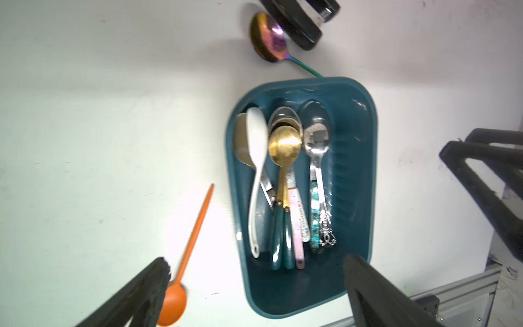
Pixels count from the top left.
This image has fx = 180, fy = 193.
Find the gripper-frame vertical offset from the pointing axis to the rainbow-coloured spoon at <267, 36>. No need to be exact. Tell me briefly.
Looks like 111 mm up.
Is the teal storage box at <353, 169> located at the right of the gripper, in this picture? Write 1 for yes and 0 for no.
1
Measure how far the orange spoon at <195, 229> is from the gripper's fingertips. No need to be exact. Tell me briefly.
163 mm.
Tell me the sideways offset of the rainbow-coloured spoon at <267, 36> relative to the end effector. No need to be exact. Tell me briefly.
9 mm to the right, more or less.
If the hand keeps moving straight where it points, how far until the fingertips are level with the rainbow-coloured spoon at <267, 36>? No need to be exact. Tell me briefly.
Roughly 173 mm ahead of the tips.
What's the approach distance from the fingertips to the teal storage box at <353, 169>? No need to be exact. Tell me briefly.
144 mm more.
